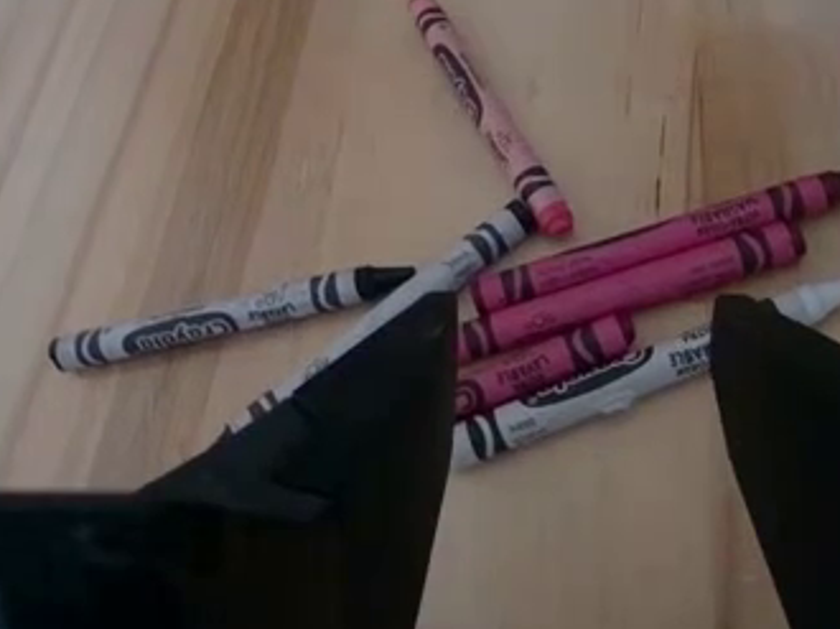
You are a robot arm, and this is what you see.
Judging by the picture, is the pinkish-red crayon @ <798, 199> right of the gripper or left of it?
right

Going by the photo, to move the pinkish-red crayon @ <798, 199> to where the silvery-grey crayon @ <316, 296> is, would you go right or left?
left

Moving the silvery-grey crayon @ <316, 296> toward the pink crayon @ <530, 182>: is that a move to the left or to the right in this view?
right

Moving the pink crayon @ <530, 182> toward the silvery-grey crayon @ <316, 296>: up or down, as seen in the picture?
down

